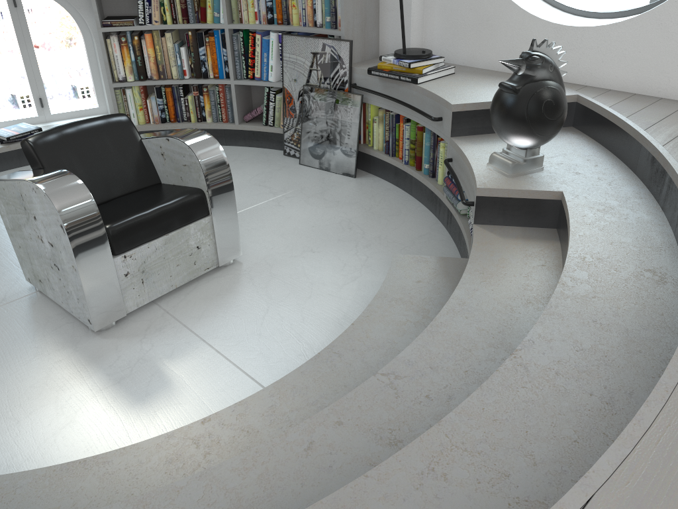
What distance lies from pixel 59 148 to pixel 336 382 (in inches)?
67.1

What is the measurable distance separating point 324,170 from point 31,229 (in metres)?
2.04

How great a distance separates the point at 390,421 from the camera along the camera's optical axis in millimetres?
1562

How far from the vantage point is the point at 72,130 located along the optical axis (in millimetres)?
2750

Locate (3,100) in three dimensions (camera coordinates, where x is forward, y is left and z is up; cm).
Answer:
(2603, 1487, 605)

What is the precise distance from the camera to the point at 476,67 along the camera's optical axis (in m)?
3.68

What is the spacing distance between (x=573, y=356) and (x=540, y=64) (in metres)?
1.36

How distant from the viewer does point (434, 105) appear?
3192 millimetres

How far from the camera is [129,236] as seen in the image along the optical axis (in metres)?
2.48

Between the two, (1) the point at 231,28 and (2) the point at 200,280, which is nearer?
(2) the point at 200,280

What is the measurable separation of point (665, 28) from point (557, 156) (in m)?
0.86

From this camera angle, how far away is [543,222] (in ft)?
8.20

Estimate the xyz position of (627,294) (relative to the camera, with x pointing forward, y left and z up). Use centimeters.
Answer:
(175, -86, -17)

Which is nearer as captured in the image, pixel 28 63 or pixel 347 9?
pixel 347 9

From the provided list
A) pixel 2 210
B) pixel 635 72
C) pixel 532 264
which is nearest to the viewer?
pixel 532 264

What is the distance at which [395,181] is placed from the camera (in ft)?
12.5

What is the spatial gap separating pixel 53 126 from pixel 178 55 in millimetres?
1178

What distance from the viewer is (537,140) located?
247 centimetres

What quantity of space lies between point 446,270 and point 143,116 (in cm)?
300

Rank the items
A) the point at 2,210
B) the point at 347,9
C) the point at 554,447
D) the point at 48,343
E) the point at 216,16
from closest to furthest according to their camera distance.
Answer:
the point at 554,447
the point at 48,343
the point at 2,210
the point at 347,9
the point at 216,16

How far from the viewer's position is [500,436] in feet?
4.22

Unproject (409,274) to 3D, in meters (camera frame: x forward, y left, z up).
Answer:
(2.54, -0.30, -0.16)

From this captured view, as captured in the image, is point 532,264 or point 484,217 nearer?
point 532,264
